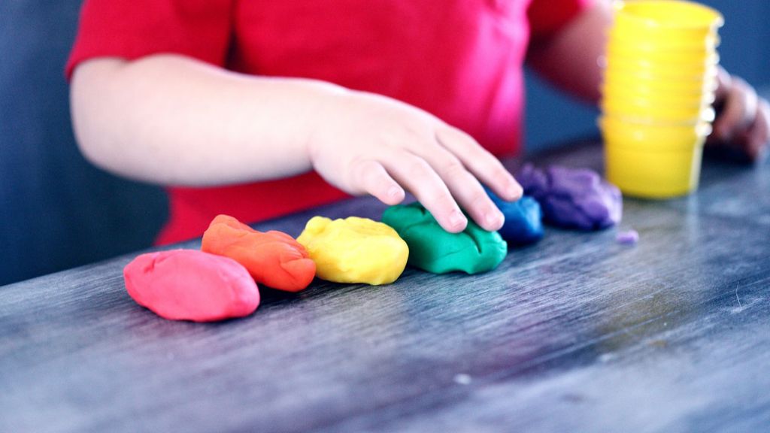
### Taking depth into account, what's the distance between the green play dough at [444, 243] and the purple play dough at [573, 196] (cm)? No need to be exact.
10 centimeters.

### How long is the yellow plastic cup at [659, 85] please (cm)? No need to be exact.
6 centimeters.

### In terms of depth, which comes first from the camera: the yellow plastic cup at [659, 85] or the green play dough at [444, 243]?
The green play dough.

